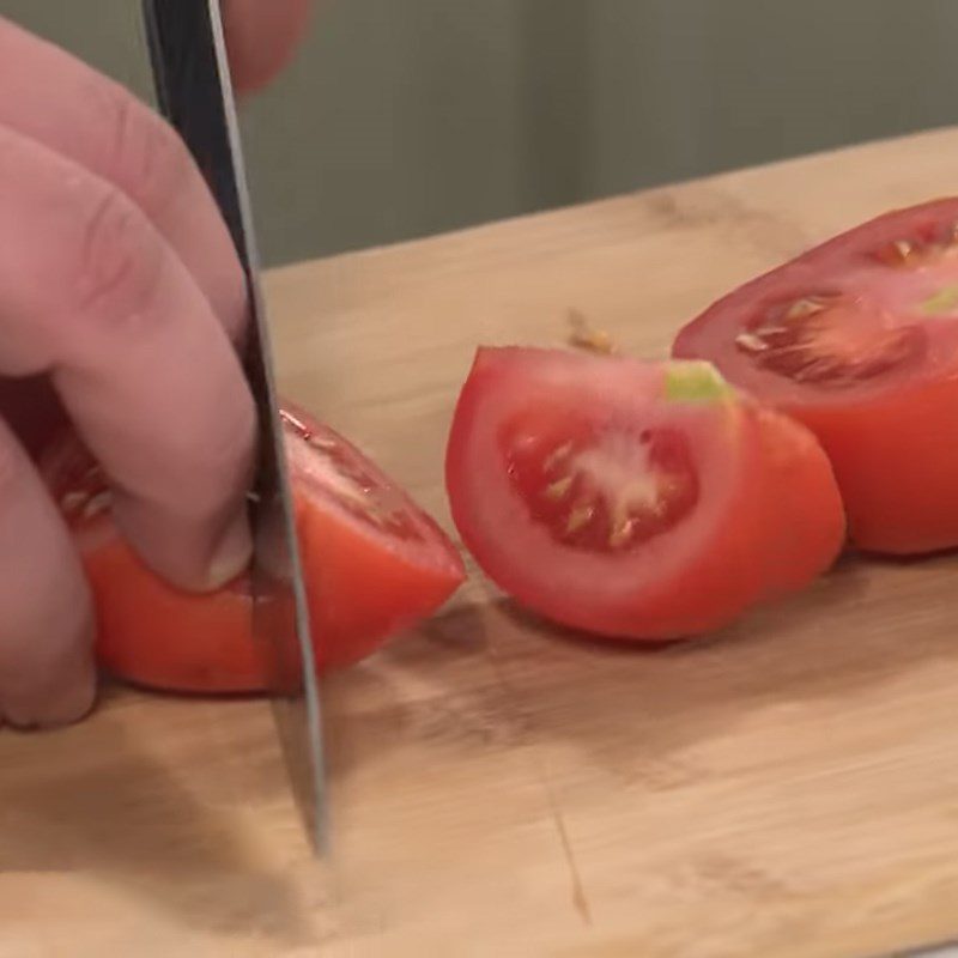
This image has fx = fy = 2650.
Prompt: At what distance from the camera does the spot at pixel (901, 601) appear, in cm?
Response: Around 37.5 cm.

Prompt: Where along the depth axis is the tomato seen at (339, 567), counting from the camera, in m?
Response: Depth: 0.351 m.

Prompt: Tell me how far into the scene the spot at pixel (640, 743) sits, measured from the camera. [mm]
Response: Roughly 354 mm.

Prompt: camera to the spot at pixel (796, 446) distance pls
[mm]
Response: Roughly 361 mm.

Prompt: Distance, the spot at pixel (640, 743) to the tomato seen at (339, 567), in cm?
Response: roughly 4.7 cm

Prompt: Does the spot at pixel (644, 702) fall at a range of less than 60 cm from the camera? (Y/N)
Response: Y

